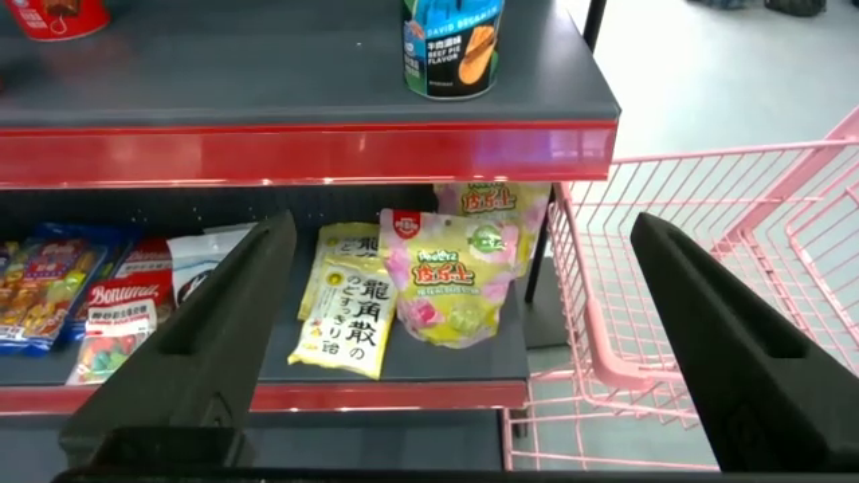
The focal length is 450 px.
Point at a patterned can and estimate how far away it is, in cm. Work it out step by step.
Position in the image: (454, 46)
Edge pixels: (403, 49), (495, 49)
Size in the image = 495 - 403 = 92 px
Actual size ≈ 6.0 cm
Depth = focal length × actual size / size in the image = 450 × 6.0 / 92 = 29.3 cm
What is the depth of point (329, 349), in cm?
62.5
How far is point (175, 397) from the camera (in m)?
0.069
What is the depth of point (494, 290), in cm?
57.0
